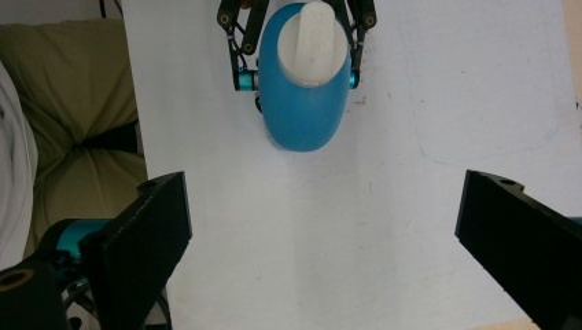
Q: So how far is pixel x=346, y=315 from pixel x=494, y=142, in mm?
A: ~262 mm
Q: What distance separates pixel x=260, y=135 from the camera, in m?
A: ~0.33 m
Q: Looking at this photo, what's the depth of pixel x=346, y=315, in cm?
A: ~33 cm
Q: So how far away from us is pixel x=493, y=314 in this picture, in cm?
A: ~34 cm
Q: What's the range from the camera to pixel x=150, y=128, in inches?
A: ~12 in
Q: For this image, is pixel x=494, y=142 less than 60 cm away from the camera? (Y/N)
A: Y
